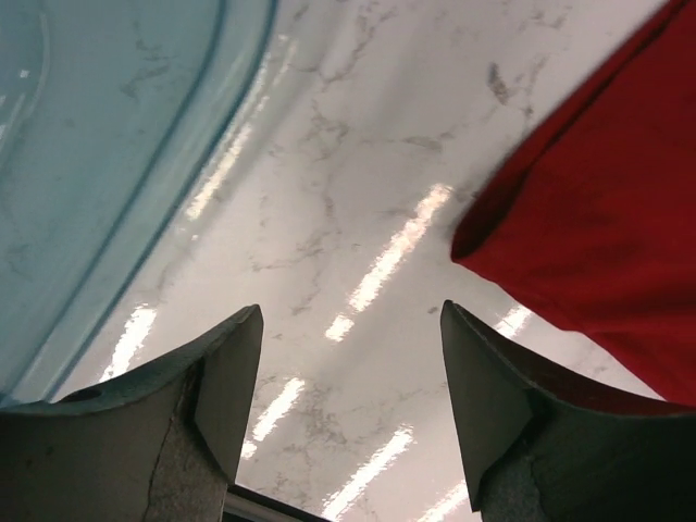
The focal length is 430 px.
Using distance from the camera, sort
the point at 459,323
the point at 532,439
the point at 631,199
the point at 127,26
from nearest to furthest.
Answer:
the point at 532,439 → the point at 459,323 → the point at 127,26 → the point at 631,199

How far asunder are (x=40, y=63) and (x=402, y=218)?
16.4 cm

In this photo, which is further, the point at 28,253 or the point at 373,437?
the point at 373,437

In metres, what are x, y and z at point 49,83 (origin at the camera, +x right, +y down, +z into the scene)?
(-0.125, -0.074, 0.173)

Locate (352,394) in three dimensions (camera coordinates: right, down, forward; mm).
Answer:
(-1, 77, 248)

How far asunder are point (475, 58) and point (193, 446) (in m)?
0.17

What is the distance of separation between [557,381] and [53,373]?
0.860 ft

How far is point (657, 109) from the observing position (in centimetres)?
18.1

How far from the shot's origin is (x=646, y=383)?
0.24 m

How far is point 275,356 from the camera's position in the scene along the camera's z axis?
0.771 feet

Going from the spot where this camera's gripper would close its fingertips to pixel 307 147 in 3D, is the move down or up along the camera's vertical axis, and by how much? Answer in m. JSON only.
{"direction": "up", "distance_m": 0.069}

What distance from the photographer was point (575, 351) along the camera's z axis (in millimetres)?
240

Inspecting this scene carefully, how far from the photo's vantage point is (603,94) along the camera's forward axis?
0.18 meters

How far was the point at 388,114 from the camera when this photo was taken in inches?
7.17

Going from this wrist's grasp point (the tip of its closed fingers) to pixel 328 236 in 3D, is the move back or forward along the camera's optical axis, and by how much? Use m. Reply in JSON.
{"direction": "forward", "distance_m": 0.056}

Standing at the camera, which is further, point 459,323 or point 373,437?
point 373,437

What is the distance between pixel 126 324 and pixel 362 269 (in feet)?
0.42

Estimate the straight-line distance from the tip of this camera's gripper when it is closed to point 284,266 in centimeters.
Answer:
7.2

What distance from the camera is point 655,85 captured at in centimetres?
17.7

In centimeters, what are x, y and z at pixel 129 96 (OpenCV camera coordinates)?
(-9.3, -6.9, 17.6)

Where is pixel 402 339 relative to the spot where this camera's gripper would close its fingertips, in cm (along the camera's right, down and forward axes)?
(2.8, 2.4, 8.3)

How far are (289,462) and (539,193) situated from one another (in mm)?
218

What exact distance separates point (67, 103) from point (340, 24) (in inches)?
4.65

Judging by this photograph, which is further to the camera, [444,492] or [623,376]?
[444,492]

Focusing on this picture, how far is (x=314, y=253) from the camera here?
209 mm

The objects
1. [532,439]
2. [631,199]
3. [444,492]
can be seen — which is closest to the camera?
[532,439]

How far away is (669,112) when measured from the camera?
181 mm
